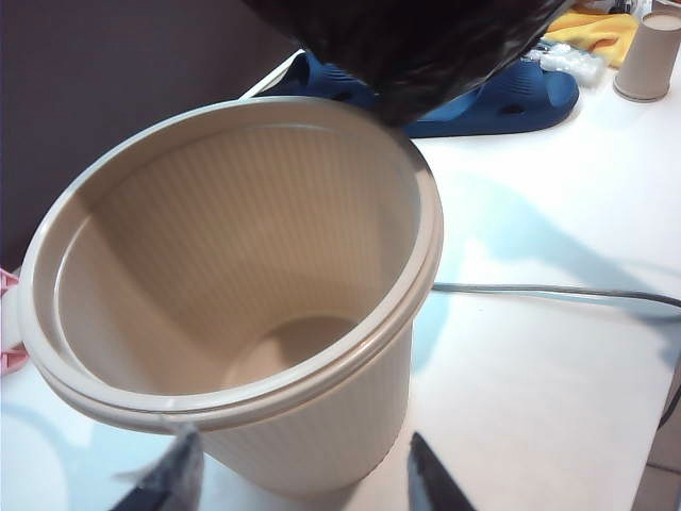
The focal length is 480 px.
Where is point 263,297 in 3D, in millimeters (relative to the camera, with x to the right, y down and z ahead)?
(-88, 41, 492)

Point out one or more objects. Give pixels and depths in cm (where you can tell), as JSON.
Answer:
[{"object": "pink ring lid", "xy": [9, 361]}, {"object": "grey cable", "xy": [553, 289]}, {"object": "paper cup", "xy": [649, 59], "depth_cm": 67.0}, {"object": "black garbage bag", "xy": [415, 44], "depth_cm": 26.6}]

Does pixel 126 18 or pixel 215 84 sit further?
pixel 215 84

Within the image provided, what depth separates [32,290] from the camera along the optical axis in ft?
0.885

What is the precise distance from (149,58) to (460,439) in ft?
1.970

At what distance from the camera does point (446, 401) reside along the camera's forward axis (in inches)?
18.25

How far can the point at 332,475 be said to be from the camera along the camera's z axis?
0.379 meters

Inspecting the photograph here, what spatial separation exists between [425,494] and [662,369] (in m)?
0.474

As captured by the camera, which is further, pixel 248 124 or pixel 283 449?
pixel 248 124

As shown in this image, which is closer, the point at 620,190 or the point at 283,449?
the point at 283,449

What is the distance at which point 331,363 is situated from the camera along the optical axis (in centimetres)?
21.8

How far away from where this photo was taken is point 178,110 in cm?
71.2

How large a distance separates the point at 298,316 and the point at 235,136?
22.7 cm

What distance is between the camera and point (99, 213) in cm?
33.5

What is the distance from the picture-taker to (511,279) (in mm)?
542

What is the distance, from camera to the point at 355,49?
28.0cm

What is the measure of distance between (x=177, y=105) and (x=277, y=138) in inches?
16.11

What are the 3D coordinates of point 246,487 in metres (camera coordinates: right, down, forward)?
(-0.093, 0.208, 0.438)
